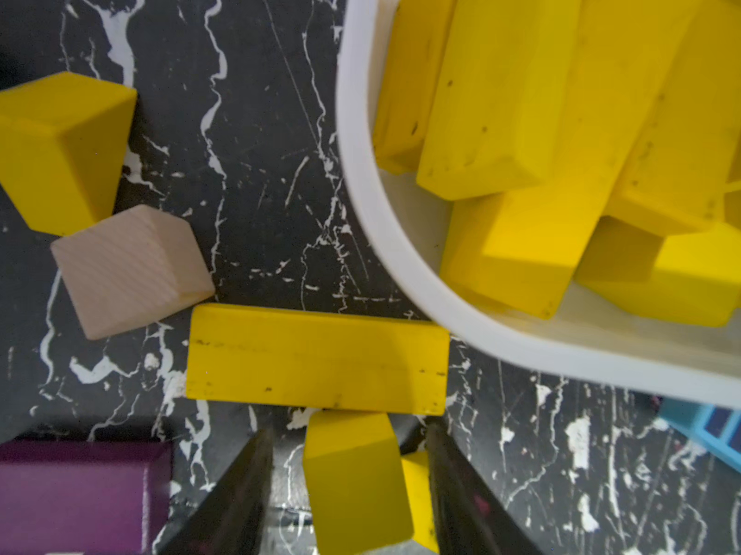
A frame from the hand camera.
<question>Give the straight-line distance between the small yellow block at pixel (x=355, y=481) and the tool tip. (in centimetres) Return JSON.</question>
<answer>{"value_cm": 1.1}</answer>
<question>What planar nudge makes the fingers point straight at the tan cube at pixel (x=128, y=269), in centimetres? Return JSON. Use signs: + is right and up.</question>
<answer>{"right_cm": -6.4, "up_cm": 4.8}</answer>
<question>What is the vertical displacement of the purple block at pixel (x=62, y=495) from the gripper axis in the end effector's frame, in centimetres? Return JSON. Positive means up.</question>
<answer>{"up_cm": -1.9}</answer>
<question>How close are the fingertips to the tub at pixel (x=355, y=145), distance-wise, in centimetres? Return JSON.</question>
<answer>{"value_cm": 8.1}</answer>
